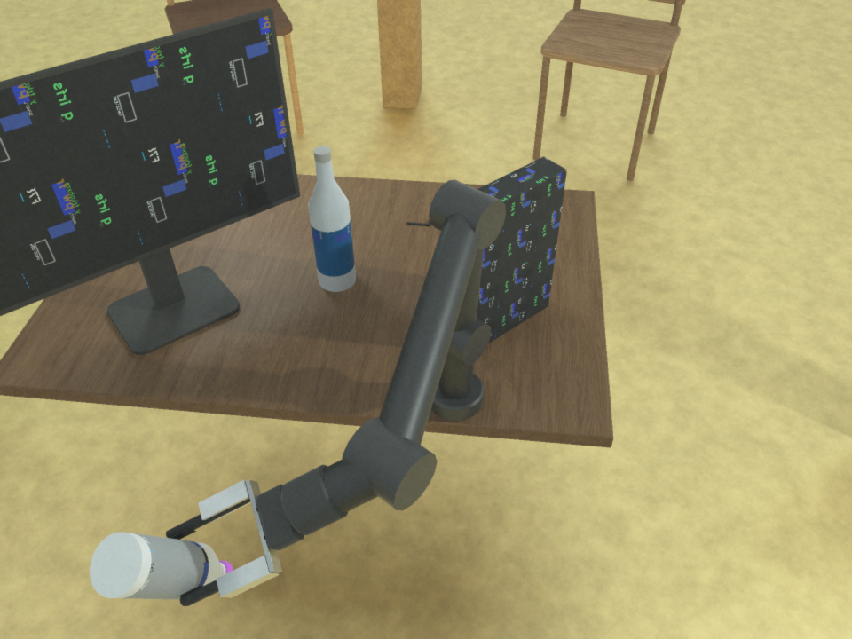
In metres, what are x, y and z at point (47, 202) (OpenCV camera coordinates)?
(-0.604, -0.186, 1.213)

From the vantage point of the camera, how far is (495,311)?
136.8cm

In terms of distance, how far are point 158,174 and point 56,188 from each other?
0.17 meters

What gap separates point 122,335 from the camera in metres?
1.43

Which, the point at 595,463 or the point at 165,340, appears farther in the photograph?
the point at 595,463

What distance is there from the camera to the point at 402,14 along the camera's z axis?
10.093 feet

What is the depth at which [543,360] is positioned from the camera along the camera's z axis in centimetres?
138.3

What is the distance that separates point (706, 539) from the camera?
72.11 inches

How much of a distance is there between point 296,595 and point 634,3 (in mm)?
3720

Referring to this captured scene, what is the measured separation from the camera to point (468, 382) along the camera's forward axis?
4.115 ft

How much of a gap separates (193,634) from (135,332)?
714 millimetres

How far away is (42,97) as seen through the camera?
112.0cm

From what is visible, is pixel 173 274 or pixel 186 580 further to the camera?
pixel 173 274

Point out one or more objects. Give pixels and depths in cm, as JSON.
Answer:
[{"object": "bottle", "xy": [331, 227], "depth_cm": 141.5}]

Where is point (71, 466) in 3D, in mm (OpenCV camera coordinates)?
(-935, 387, 2003)

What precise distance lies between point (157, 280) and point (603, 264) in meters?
1.60

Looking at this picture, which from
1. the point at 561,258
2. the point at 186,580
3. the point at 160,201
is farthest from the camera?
the point at 561,258

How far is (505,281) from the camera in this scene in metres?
1.34
